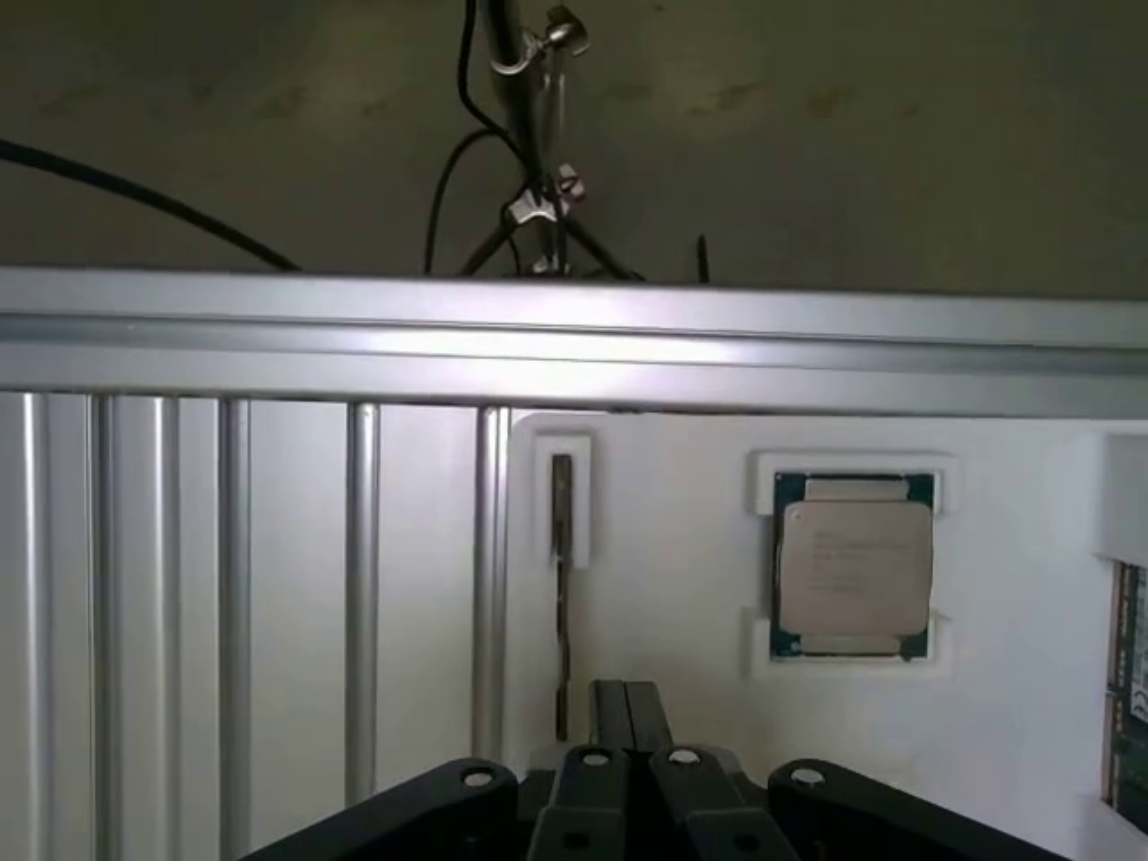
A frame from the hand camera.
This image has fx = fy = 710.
Estimate how far from the lens the square silver processor chip is.
Answer: 8 inches
Would the square silver processor chip make it through a 0.7 inches-wide passage? Yes or no?
Answer: no
